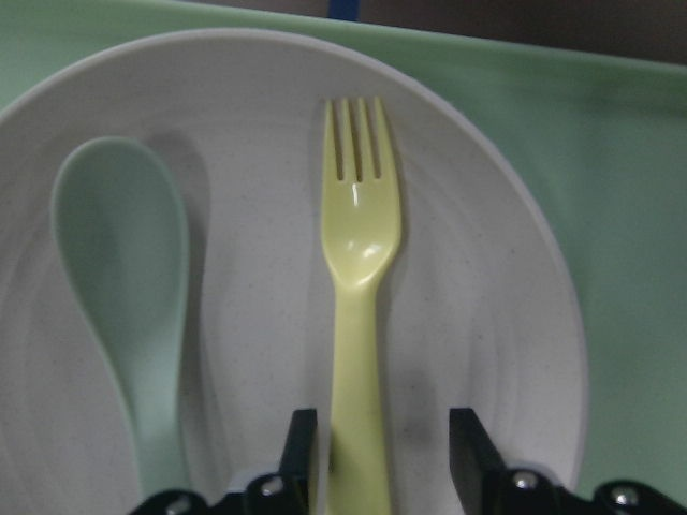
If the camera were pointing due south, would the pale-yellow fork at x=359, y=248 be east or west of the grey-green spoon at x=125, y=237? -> west
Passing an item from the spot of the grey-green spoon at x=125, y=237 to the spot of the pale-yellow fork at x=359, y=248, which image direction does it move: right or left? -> right
